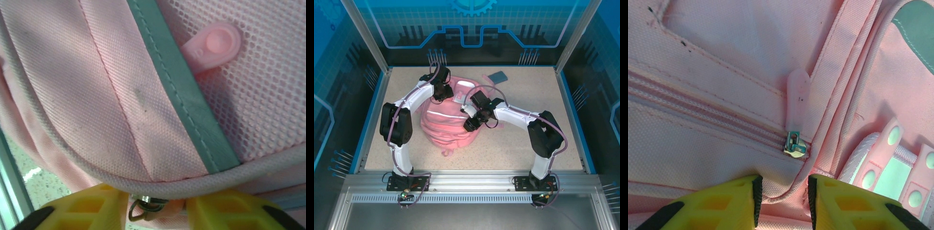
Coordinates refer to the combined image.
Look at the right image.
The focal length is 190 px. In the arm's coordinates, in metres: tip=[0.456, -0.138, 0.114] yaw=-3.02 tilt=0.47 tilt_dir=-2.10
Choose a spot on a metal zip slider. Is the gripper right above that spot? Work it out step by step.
Metal zip slider: at (794, 145)
Spot straight below the gripper: (781, 178)
Offset right in the image ~ 0.008 m
Offset up in the image ~ 0.017 m
Image right, in the arm's axes = (cos(yaw), sin(yaw)) = (cos(-3.02), sin(-3.02)) = (-0.993, -0.121)
Image up, in the arm's axes = (-sin(yaw), cos(yaw)) = (0.121, -0.993)
Move = offset right * image right + offset up * image up = 0.008 * (-0.993, -0.121) + 0.017 * (0.121, -0.993) = (-0.006, -0.018) m
Target = tip + move = (0.456, -0.138) + (-0.006, -0.018) = (0.450, -0.156) m
Distance to move = sqrt((-0.006)**2 + (-0.018)**2) = 0.019 m
Lined up (within 0.02 m)? 0.019 < 0.02, so yes
